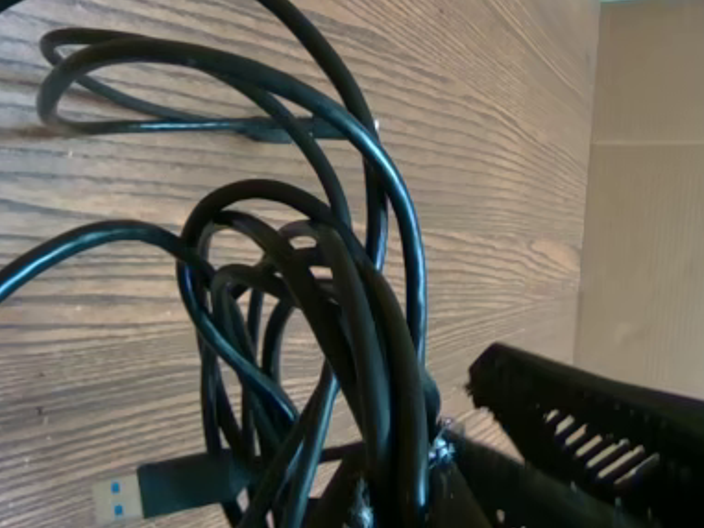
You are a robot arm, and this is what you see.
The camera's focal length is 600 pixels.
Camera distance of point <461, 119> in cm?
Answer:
I'd estimate 49.2 cm.
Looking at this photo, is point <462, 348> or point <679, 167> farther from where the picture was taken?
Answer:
The more distant is point <679, 167>.
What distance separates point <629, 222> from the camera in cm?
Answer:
Maybe 84.5 cm.
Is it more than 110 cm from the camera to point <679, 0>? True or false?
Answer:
false
